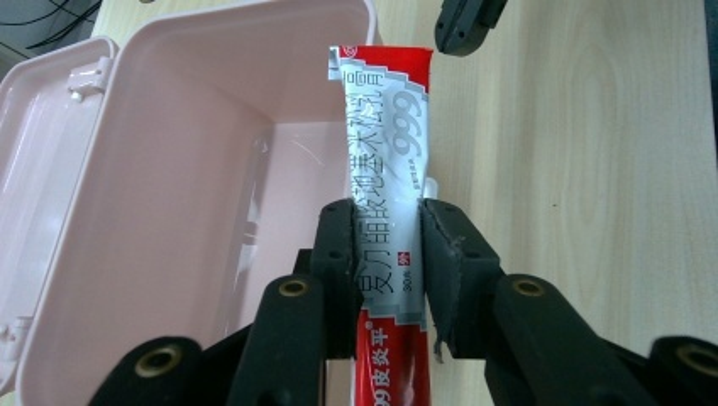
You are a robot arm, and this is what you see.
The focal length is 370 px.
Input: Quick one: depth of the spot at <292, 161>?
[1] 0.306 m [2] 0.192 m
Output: [1]
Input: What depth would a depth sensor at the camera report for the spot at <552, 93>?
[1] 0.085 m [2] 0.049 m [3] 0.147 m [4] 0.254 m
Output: [4]
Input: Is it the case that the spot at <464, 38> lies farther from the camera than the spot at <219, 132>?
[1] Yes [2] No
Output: [2]
